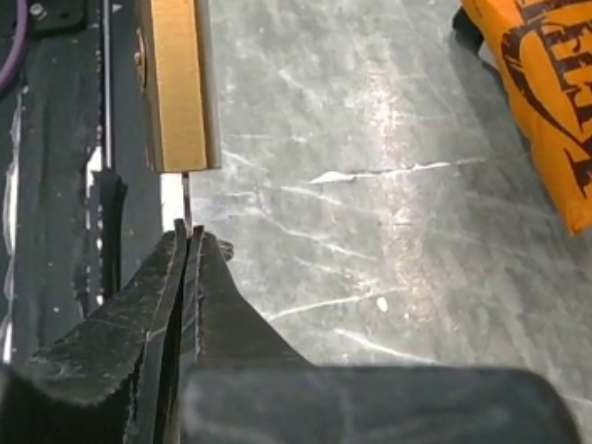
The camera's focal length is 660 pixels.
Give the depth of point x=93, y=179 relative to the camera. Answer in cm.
44.6
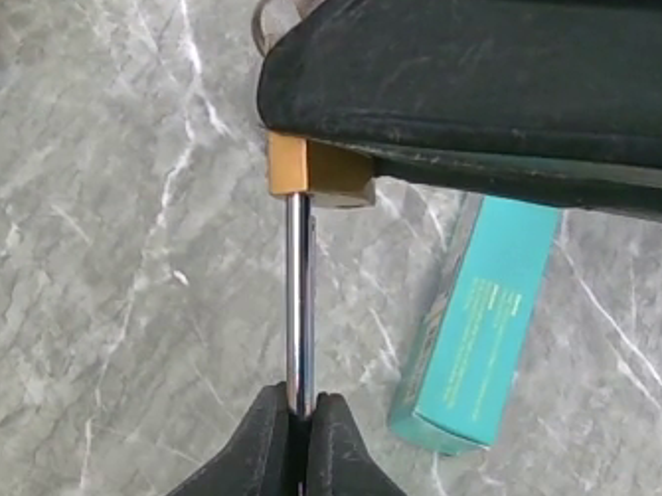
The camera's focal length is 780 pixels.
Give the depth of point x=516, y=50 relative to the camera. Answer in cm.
10.6
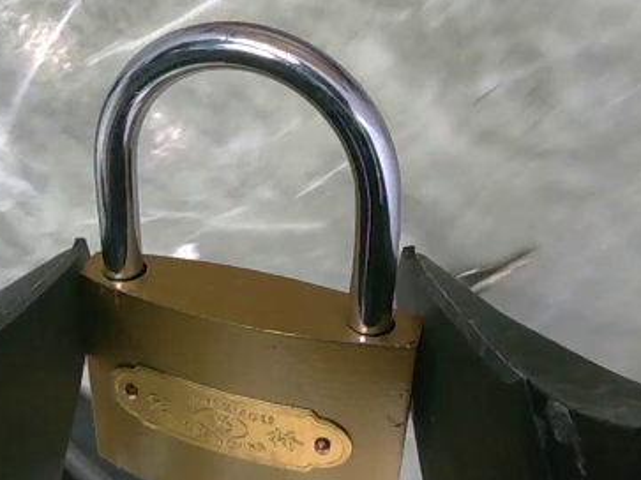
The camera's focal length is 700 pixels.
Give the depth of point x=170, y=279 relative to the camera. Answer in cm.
13.3
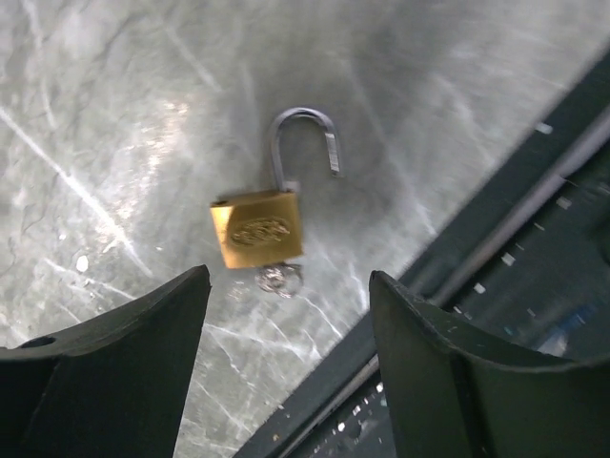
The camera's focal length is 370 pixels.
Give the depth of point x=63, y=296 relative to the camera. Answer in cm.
18.5
